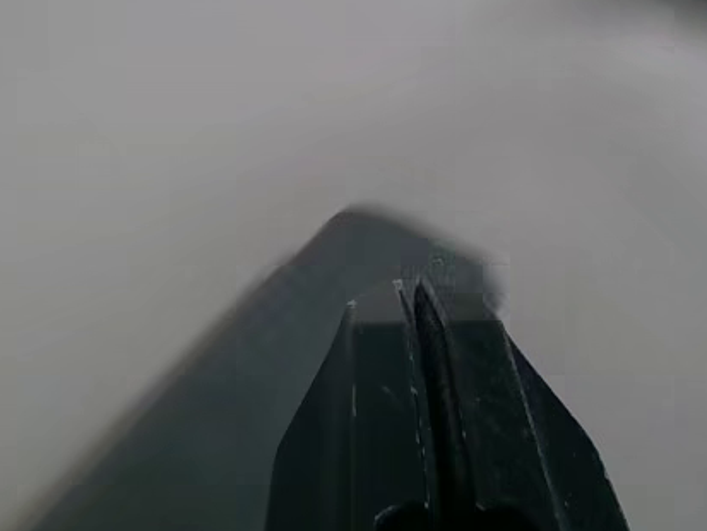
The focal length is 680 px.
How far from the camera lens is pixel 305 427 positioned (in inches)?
2.74

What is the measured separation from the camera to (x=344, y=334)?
78 millimetres

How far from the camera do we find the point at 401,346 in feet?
0.244

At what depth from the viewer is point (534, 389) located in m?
0.071

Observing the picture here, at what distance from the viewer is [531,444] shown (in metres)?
0.063

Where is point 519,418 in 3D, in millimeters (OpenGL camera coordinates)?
(16, -15, -66)

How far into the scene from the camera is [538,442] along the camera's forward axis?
65mm

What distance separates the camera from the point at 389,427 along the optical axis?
64mm

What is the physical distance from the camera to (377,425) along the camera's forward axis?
0.211 ft

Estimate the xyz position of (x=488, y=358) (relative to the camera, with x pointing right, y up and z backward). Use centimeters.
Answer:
(1.4, -1.0, -7.2)

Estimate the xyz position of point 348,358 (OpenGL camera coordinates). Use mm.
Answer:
(-1, -10, -73)

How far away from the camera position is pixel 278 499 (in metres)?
0.064
